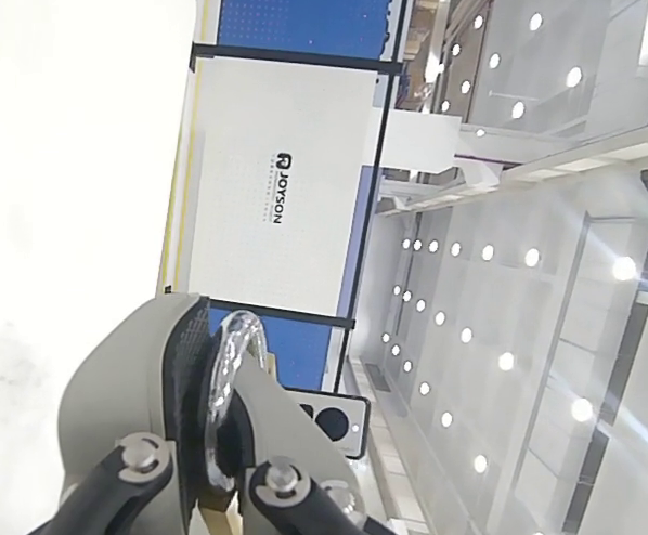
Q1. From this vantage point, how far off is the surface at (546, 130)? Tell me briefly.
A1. 593 cm from the camera.

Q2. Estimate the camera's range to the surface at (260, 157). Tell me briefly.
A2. Estimated at 307 cm.

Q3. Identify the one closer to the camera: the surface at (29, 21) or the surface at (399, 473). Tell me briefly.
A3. The surface at (29, 21) is closer.

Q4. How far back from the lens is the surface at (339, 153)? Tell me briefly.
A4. Maybe 307 cm.

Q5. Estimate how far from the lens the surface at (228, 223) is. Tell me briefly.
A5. Its depth is about 311 cm.

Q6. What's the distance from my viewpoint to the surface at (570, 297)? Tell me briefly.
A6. About 547 cm.

